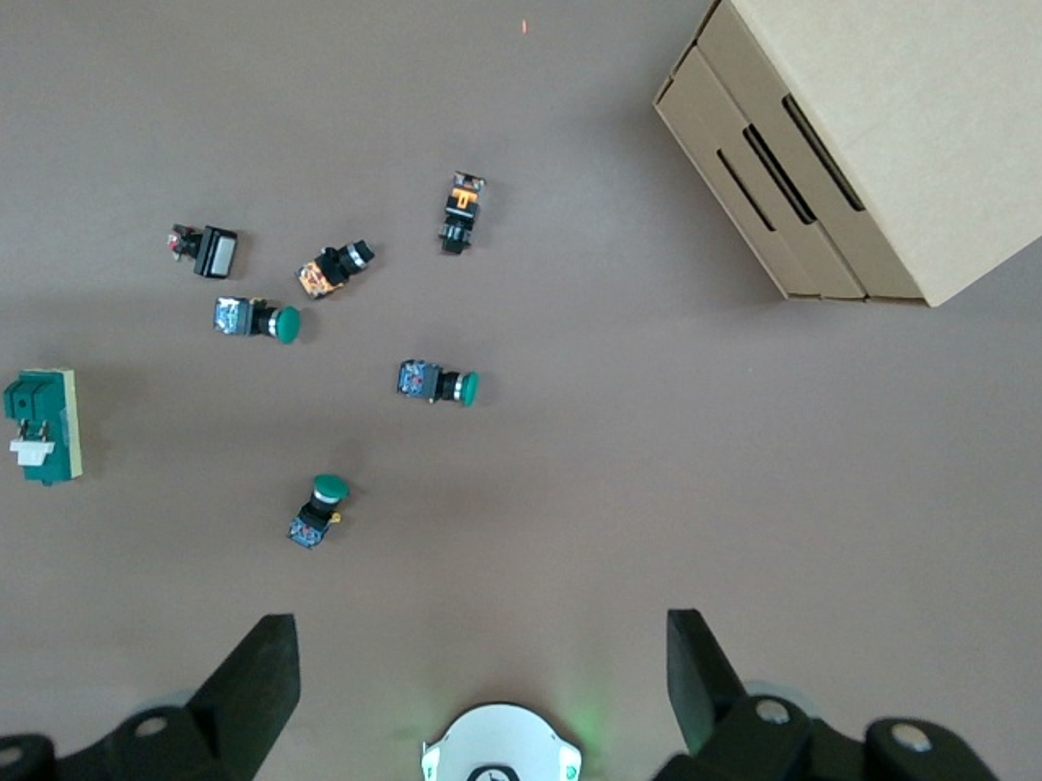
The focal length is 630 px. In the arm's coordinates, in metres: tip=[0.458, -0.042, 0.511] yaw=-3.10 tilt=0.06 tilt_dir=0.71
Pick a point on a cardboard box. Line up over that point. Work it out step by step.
Cardboard box: at (863, 137)
Where the gripper would land: (534, 374)
Error right in the picture ≈ 0.212 m
Error up in the picture ≈ 0.177 m
Picture right, in the arm's axes = (cos(yaw), sin(yaw)) = (cos(-3.10), sin(-3.10)) = (-0.999, -0.042)
Picture up, in the arm's axes = (-sin(yaw), cos(yaw)) = (0.042, -0.999)
Move = error right · picture right + error up · picture up = 0.212 · (-0.999, -0.042) + 0.177 · (0.042, -0.999) = (-0.204, -0.186) m
New position = tip + move = (0.458, -0.042) + (-0.204, -0.186) = (0.254, -0.228) m
Length of the move = √((-0.204)² + (-0.186)²) = 0.276 m
Lined up before moving (within 0.02 m)? 0.276 ≥ 0.02, so no
